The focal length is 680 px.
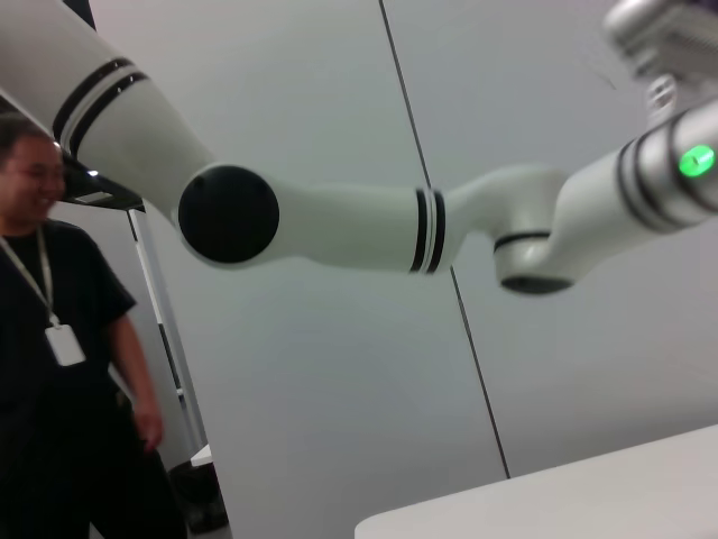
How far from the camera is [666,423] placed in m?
0.83

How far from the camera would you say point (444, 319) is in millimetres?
879

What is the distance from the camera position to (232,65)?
35.40 inches

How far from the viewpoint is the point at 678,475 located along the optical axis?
24.56 inches

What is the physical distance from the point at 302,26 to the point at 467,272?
38.0 centimetres

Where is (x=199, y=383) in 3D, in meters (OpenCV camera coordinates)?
(-0.236, 0.158, 0.961)

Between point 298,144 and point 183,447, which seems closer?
point 298,144

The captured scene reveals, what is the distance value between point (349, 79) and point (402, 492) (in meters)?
0.55

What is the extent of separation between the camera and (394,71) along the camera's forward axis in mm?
863

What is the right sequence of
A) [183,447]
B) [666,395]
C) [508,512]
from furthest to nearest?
1. [183,447]
2. [666,395]
3. [508,512]

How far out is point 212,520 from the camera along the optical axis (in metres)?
2.68

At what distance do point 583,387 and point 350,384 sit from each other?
298 millimetres

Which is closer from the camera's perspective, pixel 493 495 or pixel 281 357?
pixel 493 495

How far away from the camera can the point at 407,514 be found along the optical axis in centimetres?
66.6

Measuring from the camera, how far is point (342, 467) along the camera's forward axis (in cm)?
92.0

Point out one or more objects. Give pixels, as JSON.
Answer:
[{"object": "bystander", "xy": [56, 372]}]

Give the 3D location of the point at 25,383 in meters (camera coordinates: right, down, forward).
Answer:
(-0.619, 0.204, 1.245)

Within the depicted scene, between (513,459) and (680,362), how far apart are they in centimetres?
23.5
